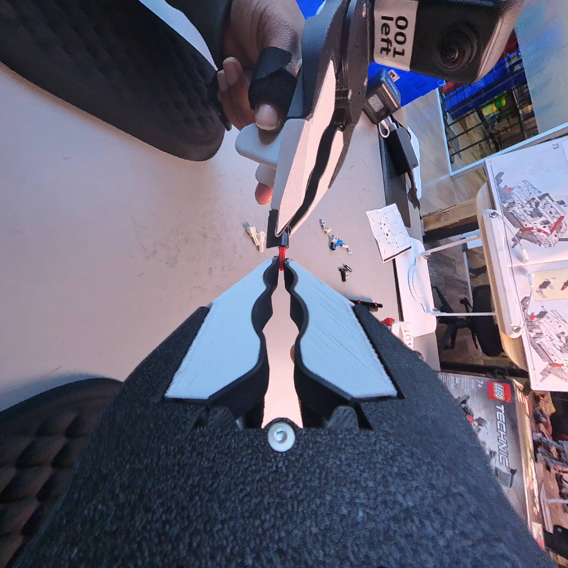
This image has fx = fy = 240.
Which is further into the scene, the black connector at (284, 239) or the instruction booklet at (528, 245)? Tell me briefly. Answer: The instruction booklet is the more distant one.
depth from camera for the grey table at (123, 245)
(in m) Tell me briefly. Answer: Somewhere near 0.199 m.
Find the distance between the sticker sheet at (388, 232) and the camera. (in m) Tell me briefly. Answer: That's 0.498 m.
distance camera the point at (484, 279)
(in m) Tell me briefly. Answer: The depth is 3.401 m.
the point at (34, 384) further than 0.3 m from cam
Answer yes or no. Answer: no
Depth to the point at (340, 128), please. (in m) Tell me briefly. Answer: 0.184 m from the camera.
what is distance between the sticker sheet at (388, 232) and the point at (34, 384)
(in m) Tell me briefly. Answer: roughly 0.541 m
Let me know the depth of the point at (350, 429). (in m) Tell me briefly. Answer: 0.056 m from the camera.
